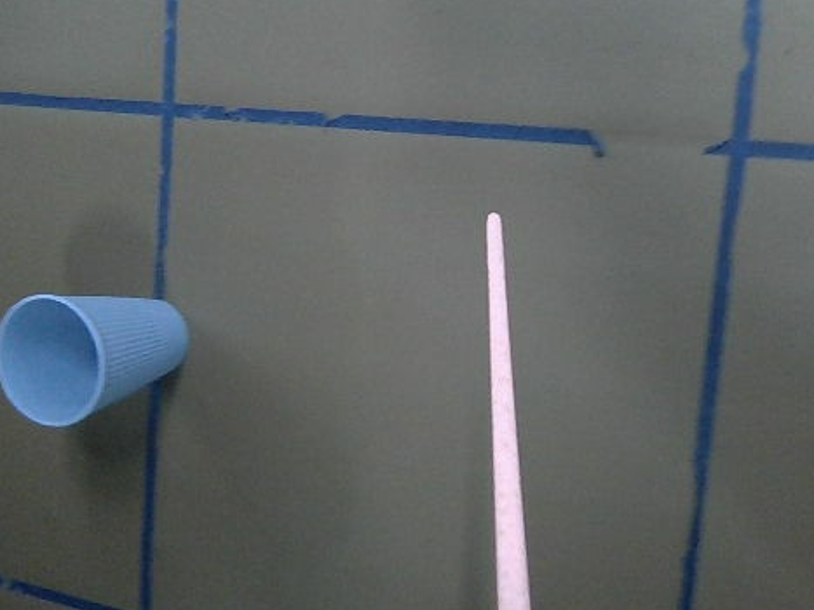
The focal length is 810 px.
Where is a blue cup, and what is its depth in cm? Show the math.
Position in the image: (72, 354)
Opposite edges: (91, 297), (91, 412)
Size in the image = 412 - 297 = 115 px
Physical size ≈ 7.3 cm
Distance = focal length × physical size / size in the image = 810 × 7.3 / 115 = 51.4 cm
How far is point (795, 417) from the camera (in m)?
0.472
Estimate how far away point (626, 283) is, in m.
0.497
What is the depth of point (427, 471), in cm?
54.3
